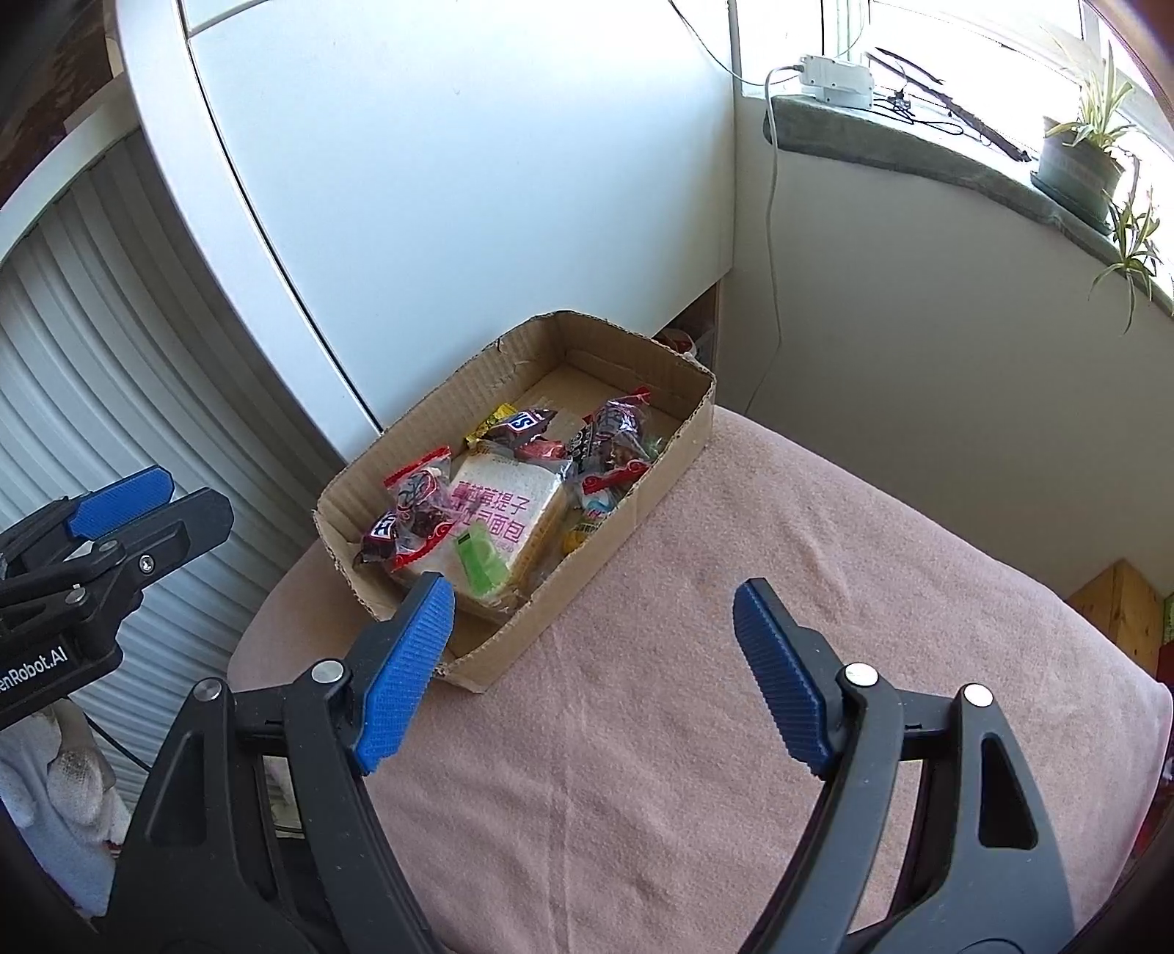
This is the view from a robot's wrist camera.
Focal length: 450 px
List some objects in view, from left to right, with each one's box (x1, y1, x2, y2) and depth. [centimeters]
- cardboard box: [314, 312, 715, 692]; 40.6 cm
- red snack package: [357, 445, 460, 571]; 25.6 cm
- packaged bread: [393, 453, 568, 620]; 27.0 cm
- red snack package: [514, 438, 567, 462]; 31.7 cm
- red snack package: [570, 387, 652, 493]; 30.3 cm

